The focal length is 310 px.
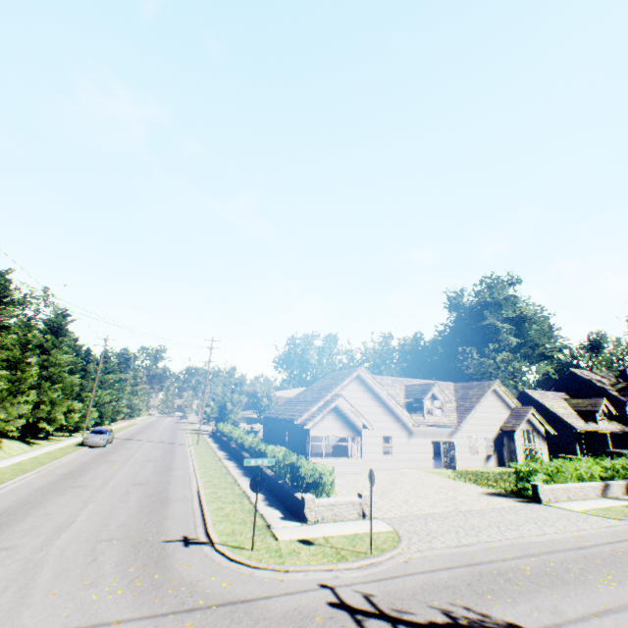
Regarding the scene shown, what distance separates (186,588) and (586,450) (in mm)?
47015

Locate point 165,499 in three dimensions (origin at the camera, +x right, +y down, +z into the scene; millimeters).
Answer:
(-6717, 8402, 14188)

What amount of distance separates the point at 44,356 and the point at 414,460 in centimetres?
3294

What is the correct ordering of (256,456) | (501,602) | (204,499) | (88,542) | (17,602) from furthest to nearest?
(256,456)
(204,499)
(88,542)
(501,602)
(17,602)

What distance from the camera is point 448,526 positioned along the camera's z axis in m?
12.2

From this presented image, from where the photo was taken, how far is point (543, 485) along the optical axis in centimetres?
1684

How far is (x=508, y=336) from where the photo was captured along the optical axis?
2613 inches

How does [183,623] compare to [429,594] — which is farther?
[429,594]

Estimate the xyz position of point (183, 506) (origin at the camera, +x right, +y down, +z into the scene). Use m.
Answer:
(-5.53, 8.20, 13.36)

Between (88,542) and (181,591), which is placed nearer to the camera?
(181,591)

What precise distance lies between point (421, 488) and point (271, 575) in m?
13.5

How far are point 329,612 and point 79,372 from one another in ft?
125

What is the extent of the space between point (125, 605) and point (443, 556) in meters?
8.57

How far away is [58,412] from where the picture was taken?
29547mm

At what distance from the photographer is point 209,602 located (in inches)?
269

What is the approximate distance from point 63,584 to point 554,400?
47953 millimetres

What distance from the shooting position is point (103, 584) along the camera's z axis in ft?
24.2

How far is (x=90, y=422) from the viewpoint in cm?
4228

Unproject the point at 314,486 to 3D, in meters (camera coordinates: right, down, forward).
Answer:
(0.02, 7.20, 13.12)

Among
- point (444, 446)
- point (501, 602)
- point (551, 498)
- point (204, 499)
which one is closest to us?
point (501, 602)

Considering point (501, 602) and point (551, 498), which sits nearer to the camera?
point (501, 602)

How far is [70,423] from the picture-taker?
107 feet

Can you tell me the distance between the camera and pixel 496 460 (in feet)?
93.8
